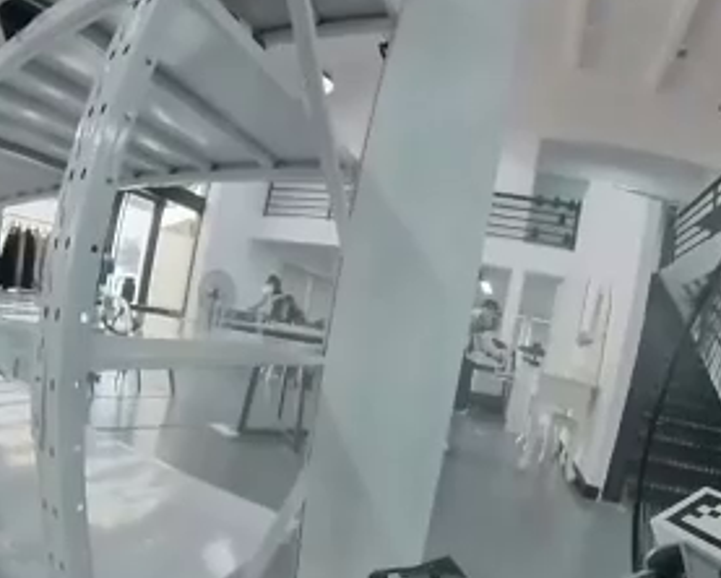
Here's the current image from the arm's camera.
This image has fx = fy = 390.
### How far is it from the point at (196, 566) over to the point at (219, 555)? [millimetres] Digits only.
54

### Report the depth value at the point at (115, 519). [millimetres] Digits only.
627

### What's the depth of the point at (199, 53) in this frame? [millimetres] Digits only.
611

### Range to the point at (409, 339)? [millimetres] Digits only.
683

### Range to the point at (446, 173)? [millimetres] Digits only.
692

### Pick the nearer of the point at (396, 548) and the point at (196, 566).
point at (196, 566)

